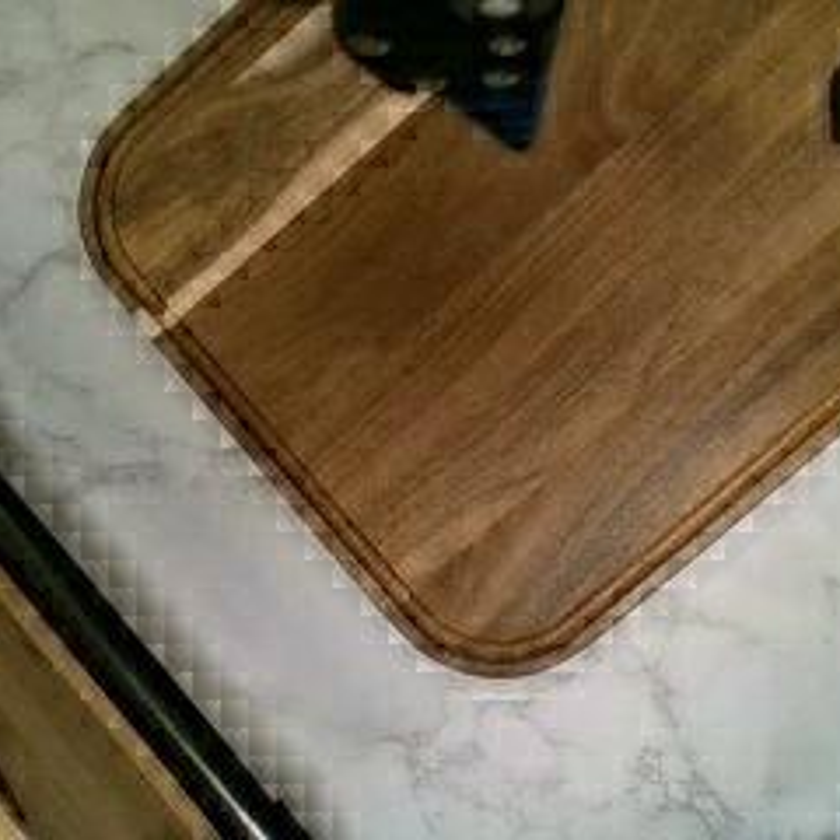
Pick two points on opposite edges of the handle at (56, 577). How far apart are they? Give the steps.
True size ≈ 2.1 cm
Opposite edges: (29, 601), (75, 563)
Size in pixels = sqrt((75 - 29)^2 + (601 - 563)^2) = 60 px
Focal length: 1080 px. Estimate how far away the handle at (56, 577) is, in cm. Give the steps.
Distance from the camera = focal length * true size / size in pixels = 1080 * 2.1 / 60 = 37.8 cm
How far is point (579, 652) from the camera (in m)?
0.447
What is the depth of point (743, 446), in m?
0.448
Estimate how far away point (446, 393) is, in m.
0.461
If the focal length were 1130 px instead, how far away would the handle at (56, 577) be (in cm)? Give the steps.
Distance from the camera = focal length * true size / size in pixels = 1130 * 2.1 / 60 = 39.5 cm
